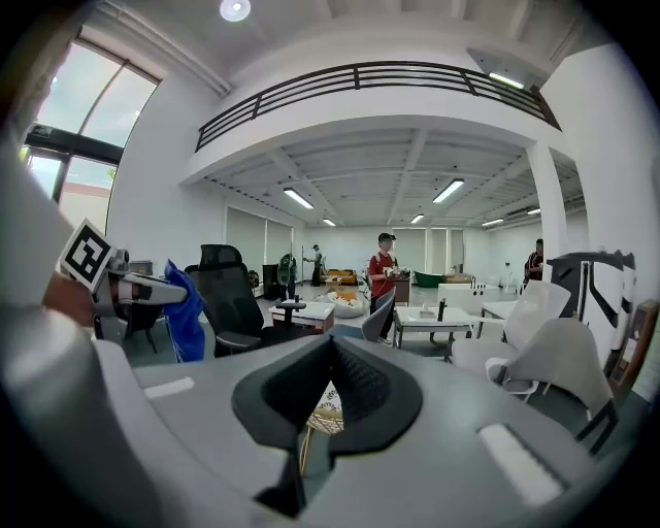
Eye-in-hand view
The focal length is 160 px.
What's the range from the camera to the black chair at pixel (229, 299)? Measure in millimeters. 919 mm
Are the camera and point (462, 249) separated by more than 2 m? yes
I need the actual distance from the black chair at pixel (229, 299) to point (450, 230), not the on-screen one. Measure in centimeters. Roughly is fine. 611 cm
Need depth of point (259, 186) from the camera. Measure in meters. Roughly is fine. 3.15 m
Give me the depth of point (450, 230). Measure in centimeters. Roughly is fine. 453 cm
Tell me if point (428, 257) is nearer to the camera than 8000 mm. yes
